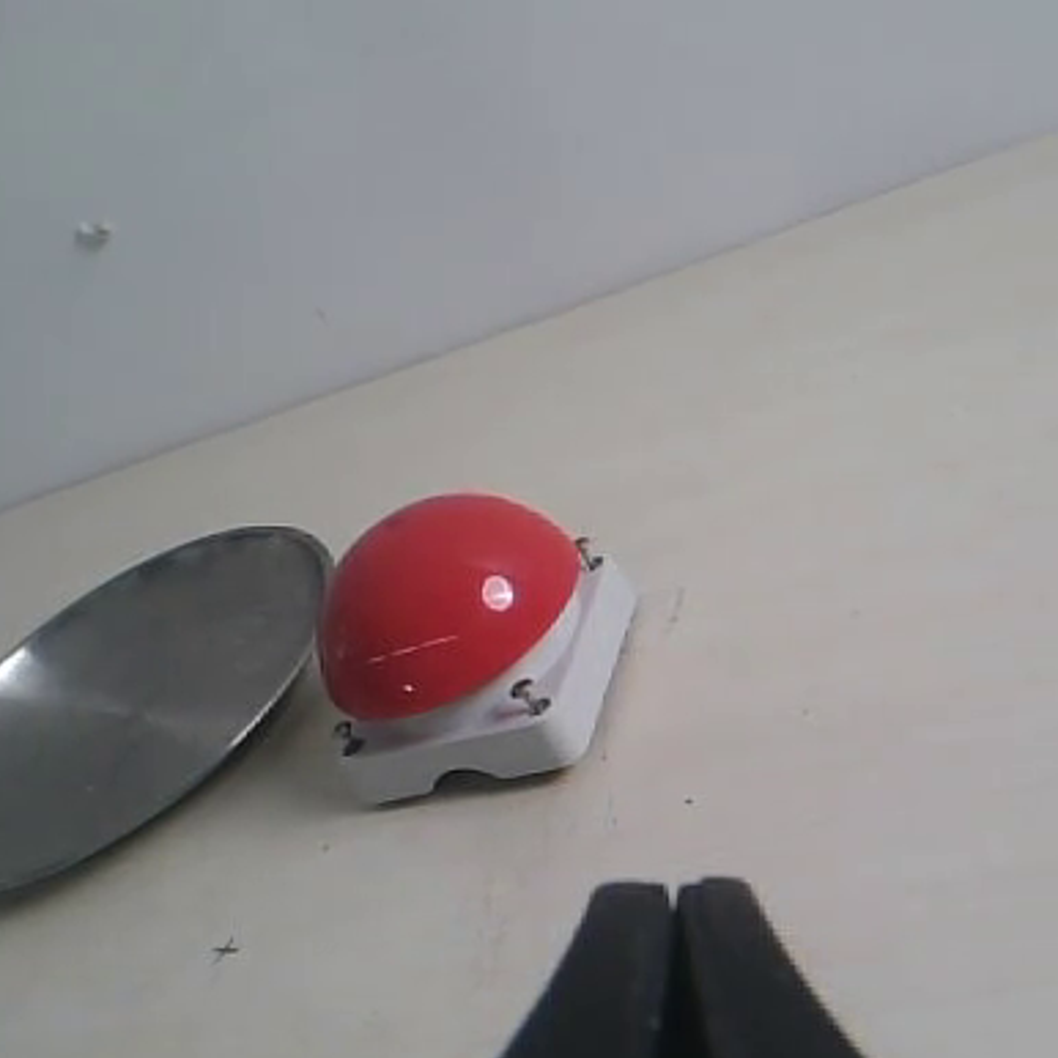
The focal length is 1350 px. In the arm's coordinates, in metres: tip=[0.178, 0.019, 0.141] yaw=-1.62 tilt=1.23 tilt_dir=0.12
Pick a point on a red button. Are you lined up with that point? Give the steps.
Red button: at (448, 607)
Spot straight below the gripper: below the picture
Error right in the picture ≈ -0.126 m
Error up in the picture ≈ 0.236 m
Picture right, in the arm's axes = (cos(yaw), sin(yaw)) = (cos(-1.62), sin(-1.62)) = (-0.049, -0.999)
Picture up, in the arm's axes = (-sin(yaw), cos(yaw)) = (0.999, -0.049)
Move = error right × picture right + error up × picture up = -0.126 × (-0.049, -0.999) + 0.236 × (0.999, -0.049) = (0.242, 0.114) m
New position = tip + move = (0.178, 0.019) + (0.242, 0.114) = (0.420, 0.133) m
Length of the move = √(0.242² + 0.114²) = 0.268 m
Lined up (within 0.02 m)? 0.268 ≥ 0.02, so no
